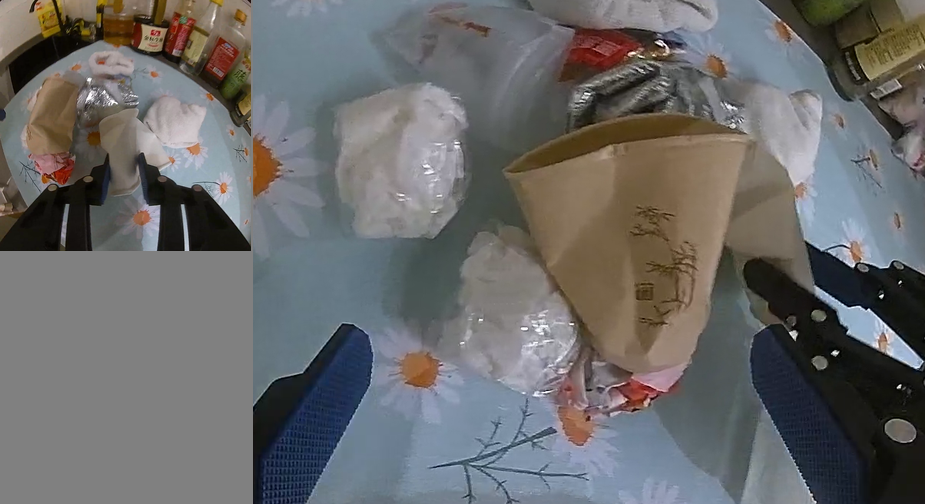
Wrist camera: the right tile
Jaw opening for the brown paper bag located at x=631, y=223? Tell me briefly. -> Probably around 2.6 inches.
What's the depth of the brown paper bag located at x=631, y=223 in this frame? Tell me briefly. -> 5.9 inches or so.
